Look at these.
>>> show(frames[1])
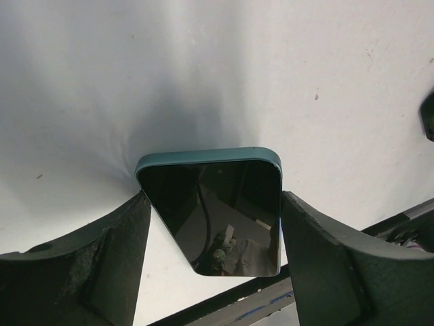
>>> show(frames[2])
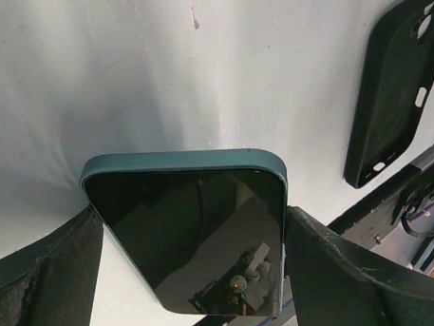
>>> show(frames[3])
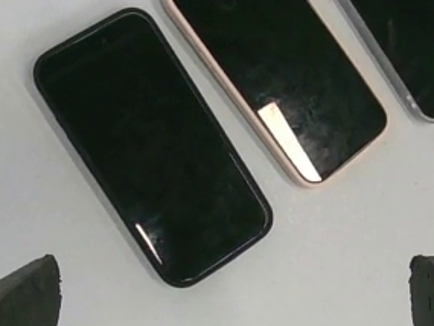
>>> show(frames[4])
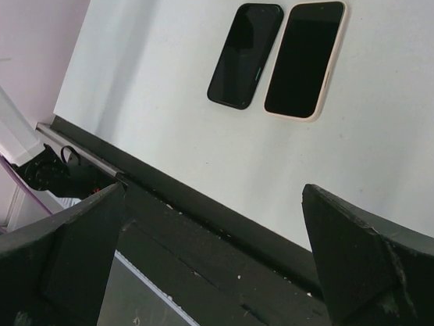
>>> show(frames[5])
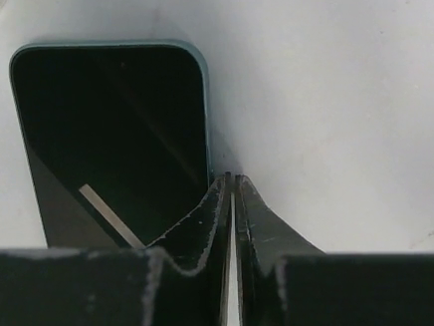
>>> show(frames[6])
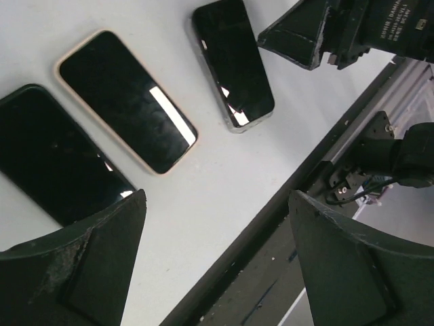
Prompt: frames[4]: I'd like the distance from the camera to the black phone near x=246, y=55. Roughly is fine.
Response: 42 cm

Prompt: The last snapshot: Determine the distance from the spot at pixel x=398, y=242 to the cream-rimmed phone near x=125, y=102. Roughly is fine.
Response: 26 cm

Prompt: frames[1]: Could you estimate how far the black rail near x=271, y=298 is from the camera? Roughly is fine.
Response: 38 cm

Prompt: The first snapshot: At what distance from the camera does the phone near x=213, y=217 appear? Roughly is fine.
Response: 15 cm

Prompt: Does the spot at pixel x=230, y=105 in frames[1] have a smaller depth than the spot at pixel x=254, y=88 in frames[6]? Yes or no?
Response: yes

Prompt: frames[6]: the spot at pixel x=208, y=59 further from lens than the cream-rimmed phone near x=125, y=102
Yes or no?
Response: yes

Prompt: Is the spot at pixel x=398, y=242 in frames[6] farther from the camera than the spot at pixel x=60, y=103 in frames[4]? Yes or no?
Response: no

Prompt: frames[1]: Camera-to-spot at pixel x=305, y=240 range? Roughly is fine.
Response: 10 cm

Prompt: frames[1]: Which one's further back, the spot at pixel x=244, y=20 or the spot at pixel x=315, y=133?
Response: the spot at pixel x=315, y=133

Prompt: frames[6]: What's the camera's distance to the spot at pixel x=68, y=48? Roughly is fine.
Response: 25 cm

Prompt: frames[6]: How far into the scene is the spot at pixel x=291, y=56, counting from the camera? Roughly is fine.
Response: 27 cm

